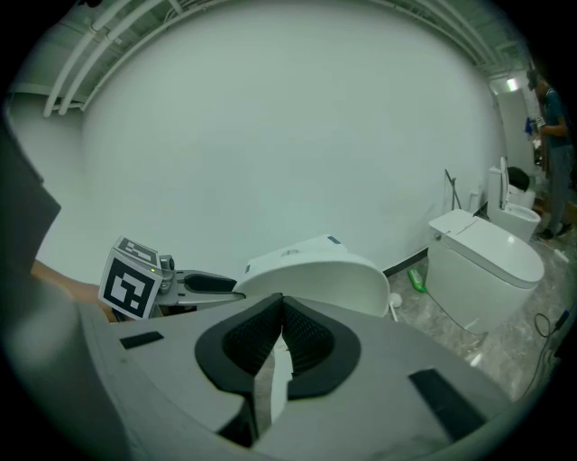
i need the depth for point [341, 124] I'd estimate 23 inches.
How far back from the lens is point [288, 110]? Depth: 21 inches.
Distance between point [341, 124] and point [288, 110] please Roughly 11 inches.
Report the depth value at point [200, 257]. Around 30 inches.
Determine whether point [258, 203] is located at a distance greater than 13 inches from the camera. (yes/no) Yes
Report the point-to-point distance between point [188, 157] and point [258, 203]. It comes to 18 inches.
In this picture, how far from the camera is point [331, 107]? 22 inches from the camera.
